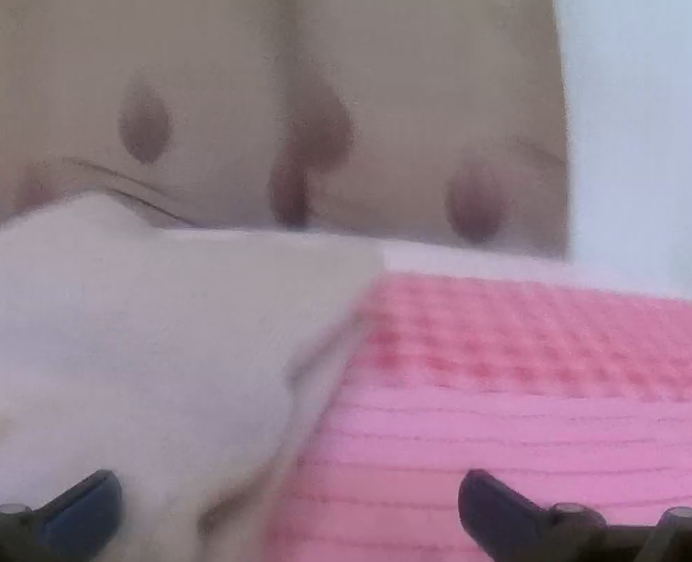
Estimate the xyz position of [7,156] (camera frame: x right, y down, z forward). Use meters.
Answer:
(-0.350, -0.146, 0.463)

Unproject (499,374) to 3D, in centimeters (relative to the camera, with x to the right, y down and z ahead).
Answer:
(8.1, 4.7, 26.5)

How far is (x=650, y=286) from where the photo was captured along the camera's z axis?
419 millimetres

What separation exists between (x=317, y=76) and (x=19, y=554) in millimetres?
396

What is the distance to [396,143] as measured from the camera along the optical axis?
433 millimetres

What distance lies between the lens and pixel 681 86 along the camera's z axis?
0.424 m

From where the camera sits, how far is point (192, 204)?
0.483 meters

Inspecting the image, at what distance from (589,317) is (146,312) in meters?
0.291

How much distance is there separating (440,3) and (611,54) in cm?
17.0

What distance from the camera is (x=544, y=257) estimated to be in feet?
1.569

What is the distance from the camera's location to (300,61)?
40.0 centimetres

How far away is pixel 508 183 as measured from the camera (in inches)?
18.12

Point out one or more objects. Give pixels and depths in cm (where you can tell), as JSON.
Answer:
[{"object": "pink bedcover", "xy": [543, 389]}, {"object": "beige knit garment", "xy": [129, 375], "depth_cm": 16.4}]

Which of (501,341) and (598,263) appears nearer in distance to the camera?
(501,341)

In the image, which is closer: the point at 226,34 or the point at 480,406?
the point at 480,406

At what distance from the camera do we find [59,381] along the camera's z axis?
0.527 feet

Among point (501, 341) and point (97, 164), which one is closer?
point (501, 341)
